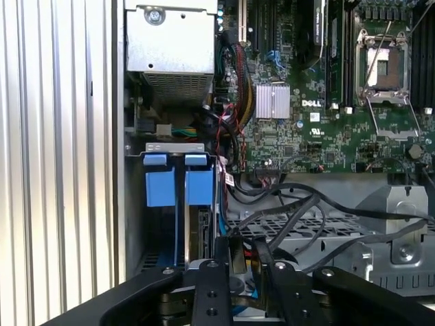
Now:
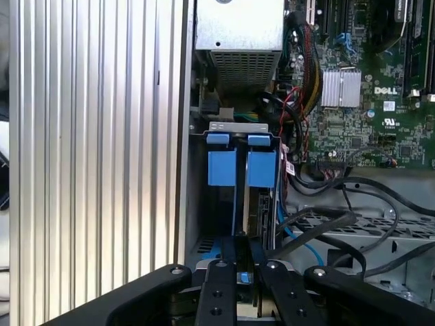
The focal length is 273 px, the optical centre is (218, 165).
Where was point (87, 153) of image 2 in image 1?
[12, 171]
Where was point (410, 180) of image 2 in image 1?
[335, 183]
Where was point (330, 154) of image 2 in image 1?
[266, 163]
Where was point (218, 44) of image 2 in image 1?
[150, 66]
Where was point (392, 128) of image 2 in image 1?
[318, 137]
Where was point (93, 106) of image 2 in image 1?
[17, 120]
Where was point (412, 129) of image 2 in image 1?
[334, 137]
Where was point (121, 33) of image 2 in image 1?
[46, 41]
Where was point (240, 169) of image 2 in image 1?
[179, 187]
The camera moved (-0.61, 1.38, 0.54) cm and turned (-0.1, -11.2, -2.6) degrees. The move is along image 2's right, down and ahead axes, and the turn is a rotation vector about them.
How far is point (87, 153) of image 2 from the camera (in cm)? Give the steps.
Same point in image 1: (12, 171)
Lens distortion: small
Without the rotation = (12, 171) rotated by (0.1, 11.2, 2.6) degrees = (86, 163)
Parallax in y = 163 − 153 = 10 px
Pixels from centre = 163 − 165 = -2 px
Depth = (focal length × move down − pixels from centre × move ahead) / parallax = (273 × 1.38 − (-2) × 0.54) / 10 = (376.74 − (-1.08)) / 10 = 377.82 / 10 = 37.8 cm
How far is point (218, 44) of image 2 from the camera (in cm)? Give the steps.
Same point in image 1: (150, 66)
Lens distortion: small
Without the rotation = (150, 66) rotated by (0.1, 11.2, 2.6) degrees = (209, 66)
Parallax in y = 66 − 44 = 22 px
Pixels from centre = 66 − 165 = -99 px
Depth = (focal length × move down − pixels from centre × move ahead) / parallax = (273 × 1.38 − (-99) × 0.54) / 22 = (376.74 − (-53.46)) / 22 = 430.2 / 22 = 19.6 cm
